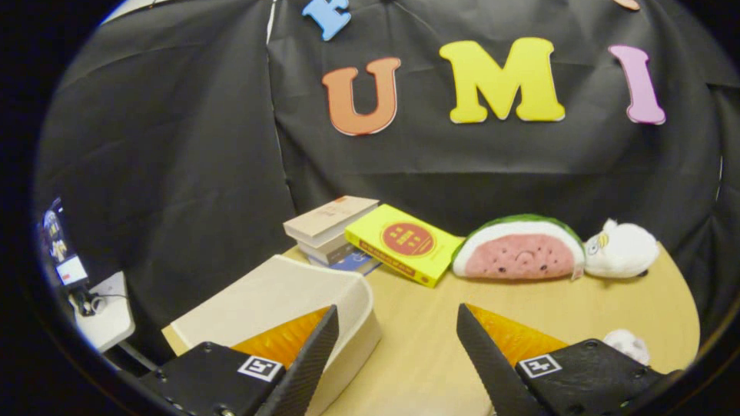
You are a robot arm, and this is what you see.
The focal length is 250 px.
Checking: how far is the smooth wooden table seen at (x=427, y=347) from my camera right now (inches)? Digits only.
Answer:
13.2
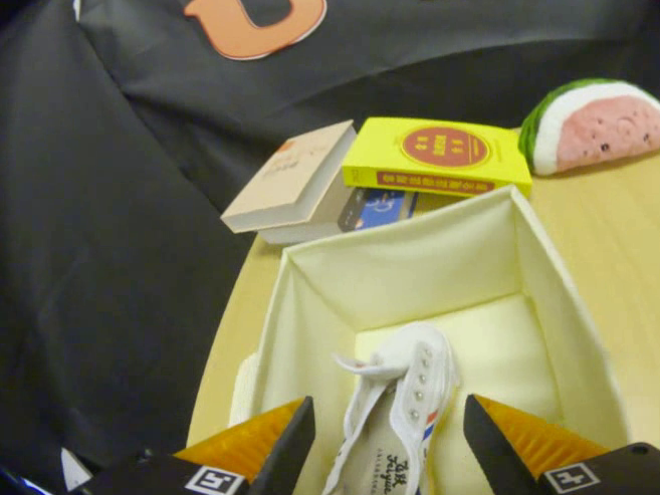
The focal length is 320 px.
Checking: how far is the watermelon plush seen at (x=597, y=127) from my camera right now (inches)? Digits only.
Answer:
11.9
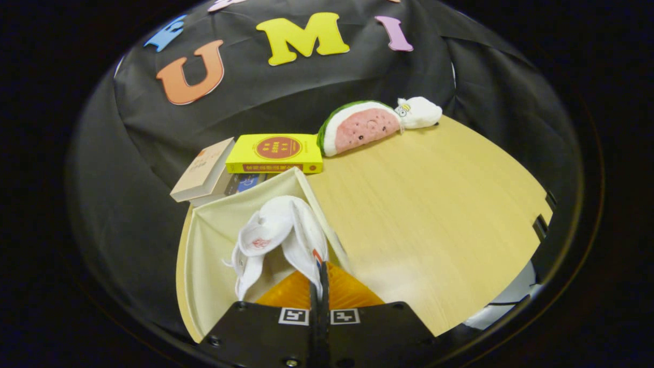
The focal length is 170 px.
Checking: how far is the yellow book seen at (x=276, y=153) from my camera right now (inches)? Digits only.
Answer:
17.5
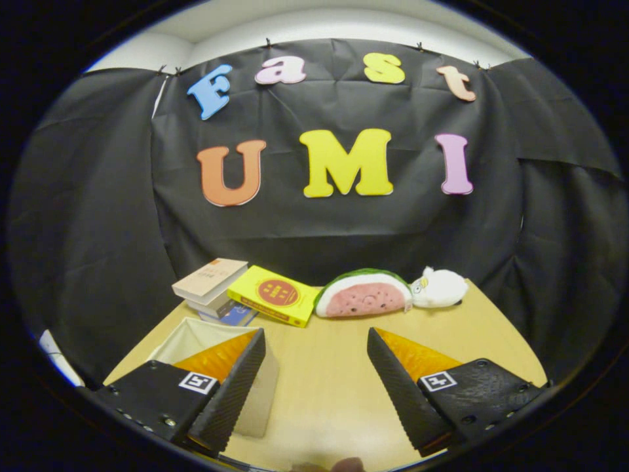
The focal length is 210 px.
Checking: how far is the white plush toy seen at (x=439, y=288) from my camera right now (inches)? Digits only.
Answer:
20.9
